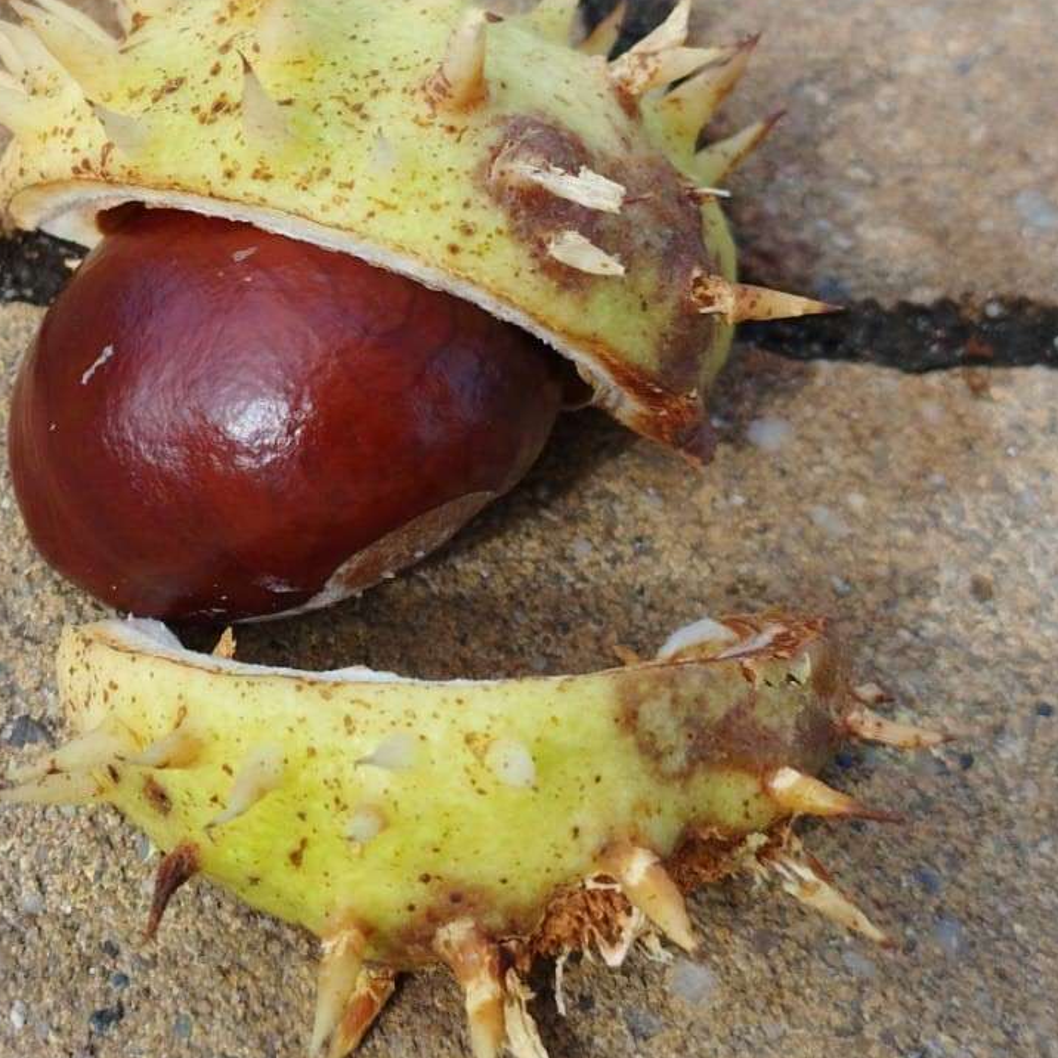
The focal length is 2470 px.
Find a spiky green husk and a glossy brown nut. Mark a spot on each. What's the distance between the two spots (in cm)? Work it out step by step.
Spiky green husk: at (467, 798), depth ≈ 13.9 cm
Glossy brown nut: at (260, 421), depth ≈ 14.9 cm
Offset in the image plane ≈ 2.4 cm
Depth offset = 14.9 - 13.9 = 1.0 cm
Total distance = √(offset in the image plane² + depth offset²) = √(2.4² + 1.0²) = 2.6 cm
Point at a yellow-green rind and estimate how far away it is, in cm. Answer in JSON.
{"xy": [399, 144], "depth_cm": 14.6}
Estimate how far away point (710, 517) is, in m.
0.178
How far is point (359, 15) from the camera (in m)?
0.152
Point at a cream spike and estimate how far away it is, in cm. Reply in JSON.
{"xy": [476, 989], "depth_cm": 14.1}
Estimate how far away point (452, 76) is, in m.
0.144
